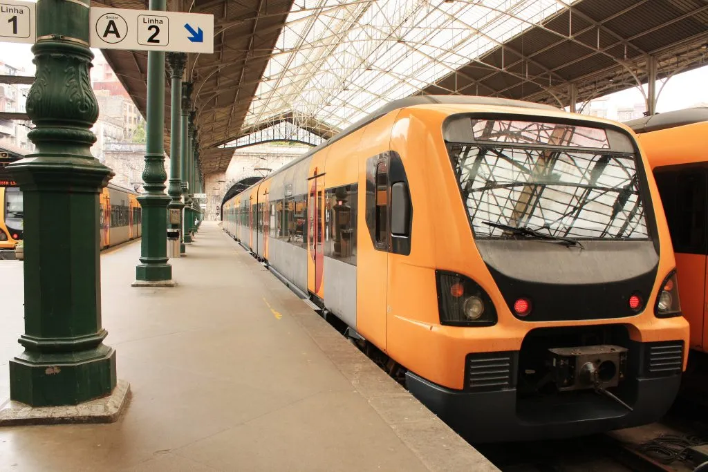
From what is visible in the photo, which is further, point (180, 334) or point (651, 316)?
point (180, 334)

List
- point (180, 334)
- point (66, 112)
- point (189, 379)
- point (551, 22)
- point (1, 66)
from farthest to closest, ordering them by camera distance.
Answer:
point (1, 66) > point (551, 22) > point (180, 334) > point (189, 379) > point (66, 112)

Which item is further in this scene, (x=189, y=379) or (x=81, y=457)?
(x=189, y=379)

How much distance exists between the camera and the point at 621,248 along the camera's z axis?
460 centimetres

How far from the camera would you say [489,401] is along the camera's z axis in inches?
159

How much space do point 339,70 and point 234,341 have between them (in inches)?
1462

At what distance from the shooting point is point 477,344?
402 cm

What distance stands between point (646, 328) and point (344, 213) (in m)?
3.49

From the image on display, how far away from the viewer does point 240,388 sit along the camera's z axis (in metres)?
4.72

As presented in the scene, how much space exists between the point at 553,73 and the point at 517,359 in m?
23.8

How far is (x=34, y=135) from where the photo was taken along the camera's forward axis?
3.93 meters

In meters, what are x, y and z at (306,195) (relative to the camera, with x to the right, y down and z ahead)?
(-0.79, -0.67, 9.61)

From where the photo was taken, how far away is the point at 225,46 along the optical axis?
2670cm

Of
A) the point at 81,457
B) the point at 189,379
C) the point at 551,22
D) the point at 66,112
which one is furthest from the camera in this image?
the point at 551,22

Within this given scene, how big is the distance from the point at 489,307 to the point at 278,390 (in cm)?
183

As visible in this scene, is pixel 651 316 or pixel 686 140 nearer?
pixel 651 316

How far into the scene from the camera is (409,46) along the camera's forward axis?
32.1 metres

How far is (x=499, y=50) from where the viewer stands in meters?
26.7

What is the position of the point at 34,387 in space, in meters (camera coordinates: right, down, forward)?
(-2.15, 1.02, 3.88)

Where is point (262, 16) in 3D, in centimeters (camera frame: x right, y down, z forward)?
(-362, -867, 2275)

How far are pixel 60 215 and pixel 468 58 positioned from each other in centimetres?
2799

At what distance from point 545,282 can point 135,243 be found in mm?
26665

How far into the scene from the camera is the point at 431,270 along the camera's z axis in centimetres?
428
